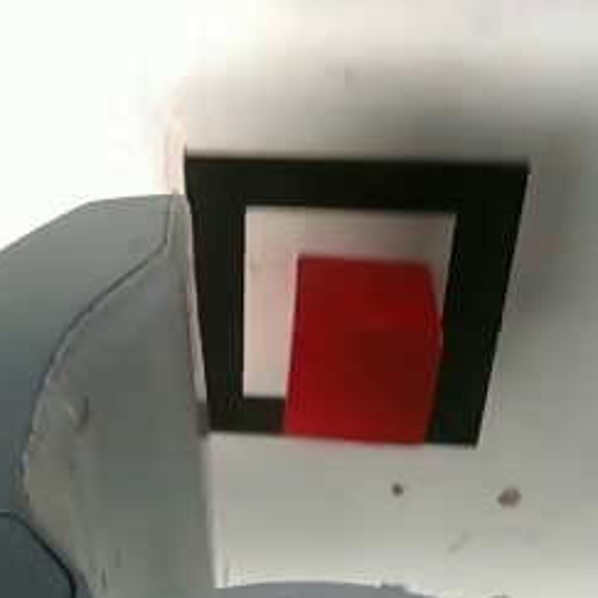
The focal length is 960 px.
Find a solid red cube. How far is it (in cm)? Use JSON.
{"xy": [370, 335], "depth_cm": 25.7}
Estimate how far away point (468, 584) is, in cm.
36.2
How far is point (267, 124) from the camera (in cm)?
27.1
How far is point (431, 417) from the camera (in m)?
0.32
